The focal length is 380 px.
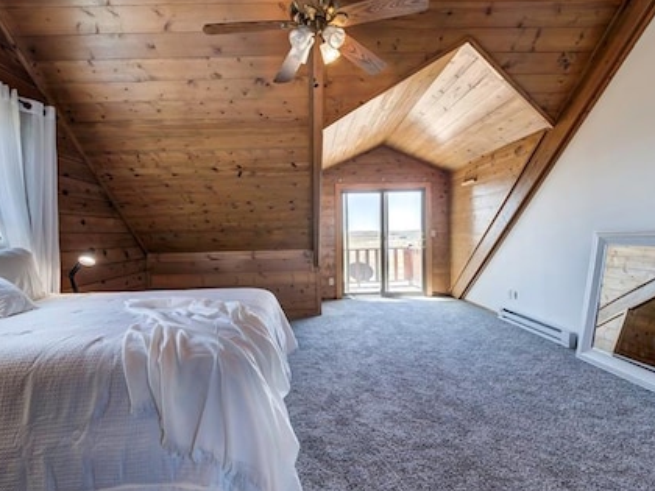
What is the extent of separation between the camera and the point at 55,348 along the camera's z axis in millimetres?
1234

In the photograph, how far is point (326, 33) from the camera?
5.90 feet

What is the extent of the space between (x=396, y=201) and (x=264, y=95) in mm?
3702

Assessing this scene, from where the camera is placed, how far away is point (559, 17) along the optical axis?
284cm

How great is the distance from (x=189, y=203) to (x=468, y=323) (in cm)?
341

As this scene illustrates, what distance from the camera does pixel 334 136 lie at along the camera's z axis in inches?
158

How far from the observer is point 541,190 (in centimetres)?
393

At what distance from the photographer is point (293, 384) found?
2.64 metres

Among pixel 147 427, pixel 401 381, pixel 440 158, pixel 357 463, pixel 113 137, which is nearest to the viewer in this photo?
pixel 147 427

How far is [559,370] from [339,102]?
106 inches

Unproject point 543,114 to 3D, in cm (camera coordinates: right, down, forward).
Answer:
(201, -123, 351)

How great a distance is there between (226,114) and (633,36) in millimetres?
3178

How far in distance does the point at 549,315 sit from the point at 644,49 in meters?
2.38

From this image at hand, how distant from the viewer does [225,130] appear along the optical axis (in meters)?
3.28

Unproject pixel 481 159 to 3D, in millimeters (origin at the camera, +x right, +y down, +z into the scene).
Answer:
(2022, -1146, 4966)

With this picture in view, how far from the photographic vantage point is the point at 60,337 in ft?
4.35

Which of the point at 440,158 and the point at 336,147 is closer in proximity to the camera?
the point at 336,147

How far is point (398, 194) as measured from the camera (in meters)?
6.25

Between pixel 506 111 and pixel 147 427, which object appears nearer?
pixel 147 427

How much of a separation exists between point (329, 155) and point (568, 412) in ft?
12.2

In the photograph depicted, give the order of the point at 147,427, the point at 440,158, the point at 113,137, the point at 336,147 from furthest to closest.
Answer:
1. the point at 440,158
2. the point at 336,147
3. the point at 113,137
4. the point at 147,427

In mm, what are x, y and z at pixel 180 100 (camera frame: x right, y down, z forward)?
(-1210, -1192, 2997)
